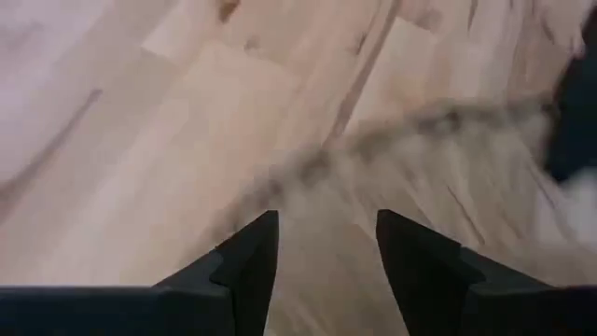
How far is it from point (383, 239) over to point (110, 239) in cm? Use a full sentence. In the real scene, point (383, 239) and point (110, 239) are separated by 17.7 centimetres, point to point.
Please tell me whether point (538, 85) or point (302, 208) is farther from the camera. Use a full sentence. In terms of distance to the camera, between point (538, 85) and point (302, 208) the larger belongs to point (538, 85).
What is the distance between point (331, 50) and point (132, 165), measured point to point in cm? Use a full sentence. The vector from point (331, 50) to point (132, 165) has a length of 18.4 centimetres.
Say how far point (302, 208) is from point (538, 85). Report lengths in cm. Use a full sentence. The straight-line distance between point (302, 208) and point (538, 85) is 25.2 centimetres.
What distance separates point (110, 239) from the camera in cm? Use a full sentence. Measured from the camera, point (110, 239) is 19.2 centimetres away.
